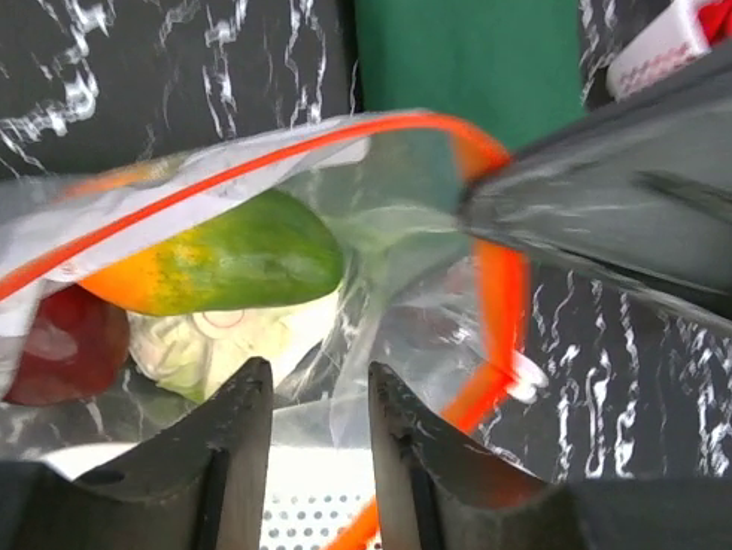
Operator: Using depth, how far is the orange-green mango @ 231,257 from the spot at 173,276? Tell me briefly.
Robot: The distance is about 0.9 in.
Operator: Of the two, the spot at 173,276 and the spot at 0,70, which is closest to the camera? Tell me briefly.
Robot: The spot at 173,276 is closer to the camera.
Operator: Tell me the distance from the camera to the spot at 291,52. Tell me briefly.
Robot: Somewhere near 16.4 in.
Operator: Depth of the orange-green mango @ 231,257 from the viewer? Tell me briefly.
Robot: Depth: 8.9 in.
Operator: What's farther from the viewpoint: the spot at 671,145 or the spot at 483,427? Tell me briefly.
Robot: That would be the spot at 483,427.
